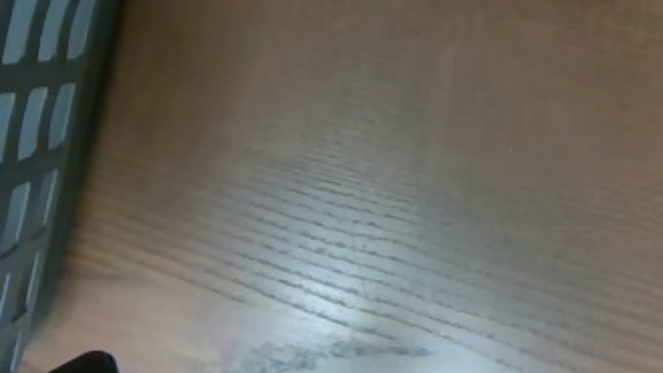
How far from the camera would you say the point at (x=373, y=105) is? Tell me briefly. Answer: About 299 mm.
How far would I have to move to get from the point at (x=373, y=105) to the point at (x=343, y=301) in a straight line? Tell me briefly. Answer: Around 95 mm.
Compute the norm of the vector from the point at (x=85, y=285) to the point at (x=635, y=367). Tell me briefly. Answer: Best guess: 269 mm.
